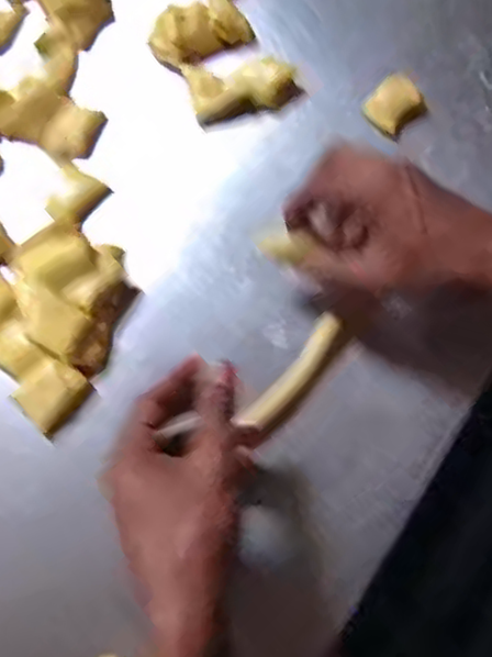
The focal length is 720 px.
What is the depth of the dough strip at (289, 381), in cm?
49.0
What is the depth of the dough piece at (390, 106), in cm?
54.8
